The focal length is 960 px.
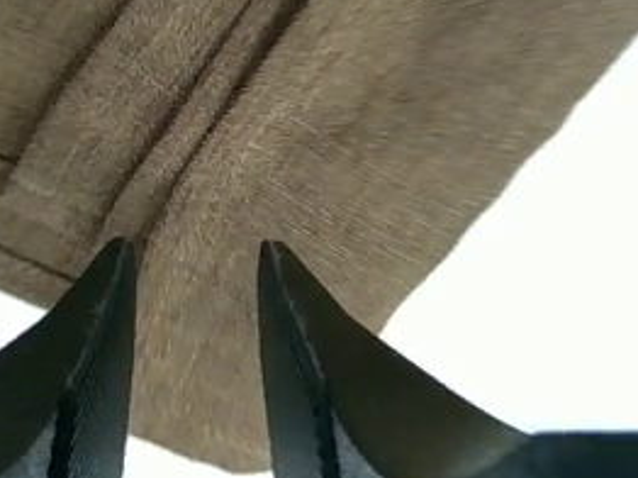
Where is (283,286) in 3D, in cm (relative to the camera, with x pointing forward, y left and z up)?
(12.3, 0.5, -0.6)

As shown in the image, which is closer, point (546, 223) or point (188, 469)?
point (546, 223)

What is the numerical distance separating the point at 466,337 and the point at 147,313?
0.081 meters

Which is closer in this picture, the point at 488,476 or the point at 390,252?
the point at 488,476

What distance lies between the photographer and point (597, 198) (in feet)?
0.730

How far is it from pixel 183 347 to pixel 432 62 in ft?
0.264

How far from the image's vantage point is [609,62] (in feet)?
0.629

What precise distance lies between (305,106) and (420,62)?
0.023 meters

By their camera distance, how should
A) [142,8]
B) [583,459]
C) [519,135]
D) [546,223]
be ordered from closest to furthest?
1. [583,459]
2. [142,8]
3. [519,135]
4. [546,223]

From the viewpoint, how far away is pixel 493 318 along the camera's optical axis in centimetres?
23.7

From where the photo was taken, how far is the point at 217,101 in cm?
18.2

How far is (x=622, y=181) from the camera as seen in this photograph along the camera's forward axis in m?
0.221

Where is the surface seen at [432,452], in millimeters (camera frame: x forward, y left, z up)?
(75, -8, -16)

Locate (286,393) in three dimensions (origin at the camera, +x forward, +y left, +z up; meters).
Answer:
(0.090, 0.003, -0.014)

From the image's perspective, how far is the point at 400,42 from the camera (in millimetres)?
181

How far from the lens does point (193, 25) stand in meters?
0.174

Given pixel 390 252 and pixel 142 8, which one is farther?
pixel 390 252

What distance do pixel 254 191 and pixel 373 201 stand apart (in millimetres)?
24

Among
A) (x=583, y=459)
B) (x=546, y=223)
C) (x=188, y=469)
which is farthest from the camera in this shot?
(x=188, y=469)

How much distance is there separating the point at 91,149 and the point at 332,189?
0.049 meters

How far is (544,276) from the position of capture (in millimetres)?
233

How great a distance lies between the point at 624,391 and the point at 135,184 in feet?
0.477

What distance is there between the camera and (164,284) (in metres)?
0.199
